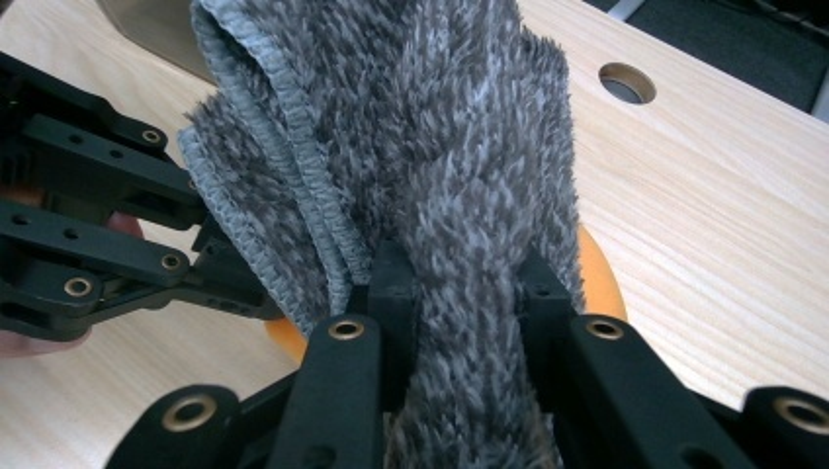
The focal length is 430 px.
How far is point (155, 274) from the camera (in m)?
0.12
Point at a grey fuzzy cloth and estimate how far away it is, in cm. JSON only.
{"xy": [431, 126], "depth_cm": 8.0}
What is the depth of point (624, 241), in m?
0.27
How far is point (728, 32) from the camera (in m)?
1.67
